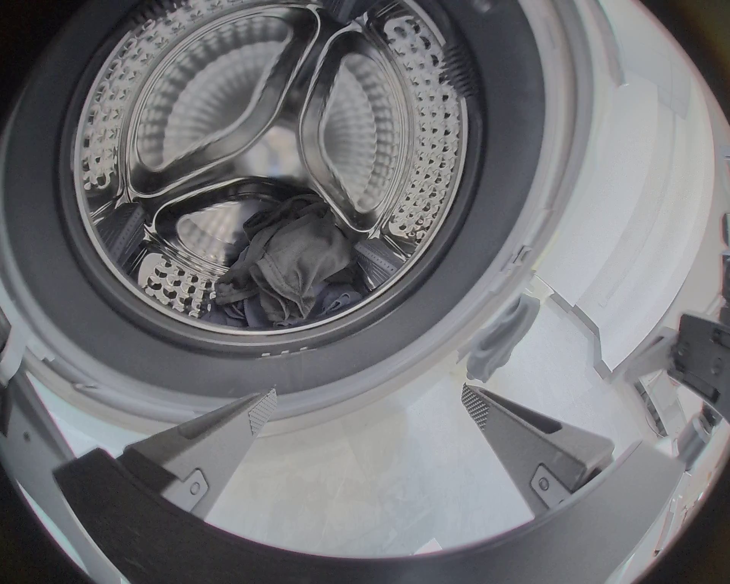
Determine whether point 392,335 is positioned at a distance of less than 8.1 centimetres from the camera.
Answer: no
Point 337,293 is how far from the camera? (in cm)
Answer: I'd estimate 23.4 centimetres.
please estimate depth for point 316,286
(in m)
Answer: About 0.236 metres.
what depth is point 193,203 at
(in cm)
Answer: 24.1 centimetres, roughly.
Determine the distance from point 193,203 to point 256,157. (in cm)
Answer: roughly 13.1 centimetres
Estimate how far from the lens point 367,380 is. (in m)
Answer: It's about 0.179 metres away.
